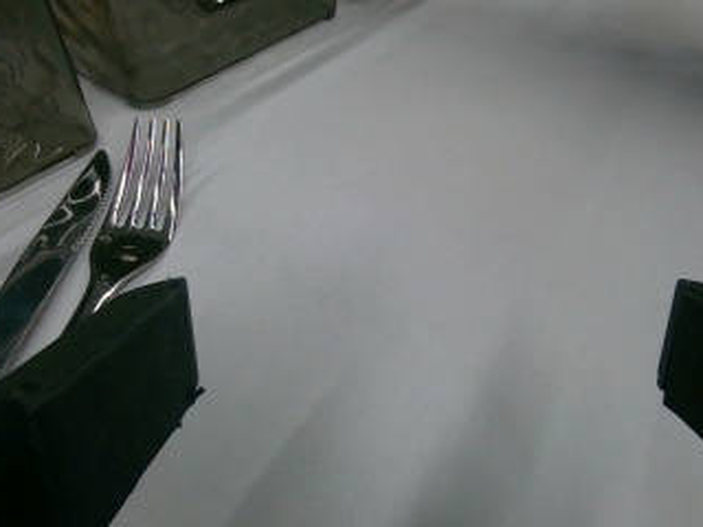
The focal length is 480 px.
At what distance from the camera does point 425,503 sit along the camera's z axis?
121 mm

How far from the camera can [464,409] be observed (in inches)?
5.44

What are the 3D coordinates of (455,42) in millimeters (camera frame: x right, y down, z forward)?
(65, -137, 291)

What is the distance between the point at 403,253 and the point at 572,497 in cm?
9.4

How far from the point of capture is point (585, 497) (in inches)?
4.90

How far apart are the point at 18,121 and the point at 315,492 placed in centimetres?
15.4

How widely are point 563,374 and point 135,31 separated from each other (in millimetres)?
203

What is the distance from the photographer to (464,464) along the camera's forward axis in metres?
0.128

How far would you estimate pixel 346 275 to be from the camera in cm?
16.7

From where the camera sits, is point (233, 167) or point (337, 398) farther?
point (233, 167)

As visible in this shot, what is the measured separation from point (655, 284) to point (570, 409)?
0.239 ft

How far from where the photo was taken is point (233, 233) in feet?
0.571

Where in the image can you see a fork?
(139, 207)

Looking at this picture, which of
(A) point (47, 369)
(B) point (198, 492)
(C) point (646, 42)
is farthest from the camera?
(C) point (646, 42)

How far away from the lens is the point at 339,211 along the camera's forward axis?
0.187 m

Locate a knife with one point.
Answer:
(27, 286)

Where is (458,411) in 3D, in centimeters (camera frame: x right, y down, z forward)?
(3.1, 4.3, 13.8)

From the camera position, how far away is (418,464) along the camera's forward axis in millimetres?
127

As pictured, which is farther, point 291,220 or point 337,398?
point 291,220
